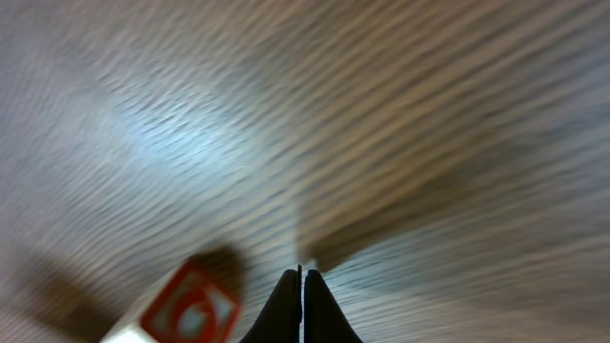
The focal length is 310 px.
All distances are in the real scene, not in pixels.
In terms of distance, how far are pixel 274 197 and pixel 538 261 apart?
0.234 ft

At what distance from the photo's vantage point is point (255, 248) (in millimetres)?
102

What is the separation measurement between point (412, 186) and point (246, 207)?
0.159 feet

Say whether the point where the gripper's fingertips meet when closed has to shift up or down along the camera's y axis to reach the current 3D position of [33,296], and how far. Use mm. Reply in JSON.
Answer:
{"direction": "down", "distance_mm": 32}

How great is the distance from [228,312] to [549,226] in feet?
0.328

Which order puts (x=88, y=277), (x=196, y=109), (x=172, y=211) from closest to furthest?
(x=196, y=109) < (x=172, y=211) < (x=88, y=277)

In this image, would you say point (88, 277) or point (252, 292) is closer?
point (252, 292)

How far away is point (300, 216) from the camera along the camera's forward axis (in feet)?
0.299

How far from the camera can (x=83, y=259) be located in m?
0.133

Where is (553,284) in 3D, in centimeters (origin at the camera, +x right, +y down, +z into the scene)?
(6.6, 3.0, 8.0)

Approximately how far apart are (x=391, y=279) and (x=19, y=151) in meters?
0.137

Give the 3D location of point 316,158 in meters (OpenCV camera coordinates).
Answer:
(0.004, -0.003, 0.081)

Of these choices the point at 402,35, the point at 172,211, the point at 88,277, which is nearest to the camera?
the point at 402,35

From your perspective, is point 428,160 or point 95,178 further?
point 95,178

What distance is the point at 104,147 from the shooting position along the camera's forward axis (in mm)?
99

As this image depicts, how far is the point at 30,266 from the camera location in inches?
5.82

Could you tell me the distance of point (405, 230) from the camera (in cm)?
8.4

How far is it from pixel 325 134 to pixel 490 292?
0.064 meters

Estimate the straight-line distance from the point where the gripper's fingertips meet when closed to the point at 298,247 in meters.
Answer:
0.011

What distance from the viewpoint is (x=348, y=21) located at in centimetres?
6.4

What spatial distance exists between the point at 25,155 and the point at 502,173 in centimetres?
15.2

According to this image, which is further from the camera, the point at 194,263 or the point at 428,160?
the point at 194,263

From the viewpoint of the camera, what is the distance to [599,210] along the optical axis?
2.71 inches

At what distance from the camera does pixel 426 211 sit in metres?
0.080

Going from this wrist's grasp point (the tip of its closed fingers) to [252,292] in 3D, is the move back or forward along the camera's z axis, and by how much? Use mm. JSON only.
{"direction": "forward", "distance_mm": 18}

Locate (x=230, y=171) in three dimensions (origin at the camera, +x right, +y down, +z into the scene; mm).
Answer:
(-21, 0, 90)

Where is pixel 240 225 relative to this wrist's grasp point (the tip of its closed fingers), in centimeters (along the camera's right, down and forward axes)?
(-1.9, -1.7, 0.4)
